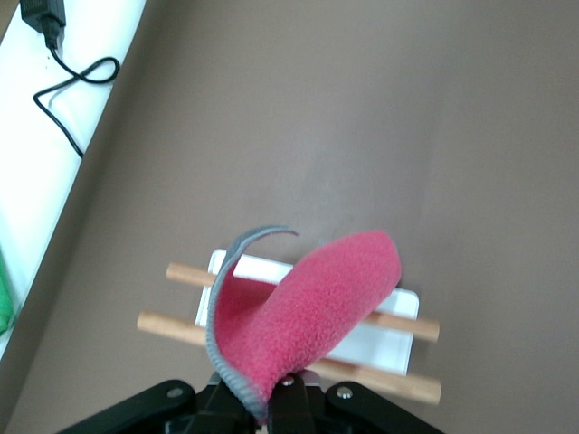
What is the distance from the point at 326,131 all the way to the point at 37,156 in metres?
0.396

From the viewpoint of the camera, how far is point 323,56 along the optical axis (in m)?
0.438

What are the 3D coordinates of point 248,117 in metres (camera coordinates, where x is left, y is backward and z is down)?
(0.055, -0.440, -0.130)

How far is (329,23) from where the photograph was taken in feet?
1.456

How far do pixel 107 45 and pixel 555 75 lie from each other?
1.883 feet

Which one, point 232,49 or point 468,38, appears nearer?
point 468,38

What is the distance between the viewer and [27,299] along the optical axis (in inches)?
17.47

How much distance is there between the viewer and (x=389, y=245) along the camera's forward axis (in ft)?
0.713

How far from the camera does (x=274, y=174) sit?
42.3cm

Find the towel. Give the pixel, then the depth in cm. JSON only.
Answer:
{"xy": [313, 312], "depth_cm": 14.8}

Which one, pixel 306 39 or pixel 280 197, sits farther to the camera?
pixel 306 39

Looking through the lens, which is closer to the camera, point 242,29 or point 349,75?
point 349,75

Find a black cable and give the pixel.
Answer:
[79, 75]

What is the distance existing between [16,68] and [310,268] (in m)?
0.580

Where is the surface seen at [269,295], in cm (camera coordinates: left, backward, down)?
(1.1, -17.1, 3.6)

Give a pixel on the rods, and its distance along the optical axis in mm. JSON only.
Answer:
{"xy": [166, 327], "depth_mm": 283}

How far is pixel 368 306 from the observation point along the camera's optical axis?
18.0 cm

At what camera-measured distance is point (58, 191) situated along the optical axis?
1.532 feet

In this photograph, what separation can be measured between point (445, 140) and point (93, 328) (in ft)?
1.561

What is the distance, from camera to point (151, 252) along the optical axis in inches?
16.95
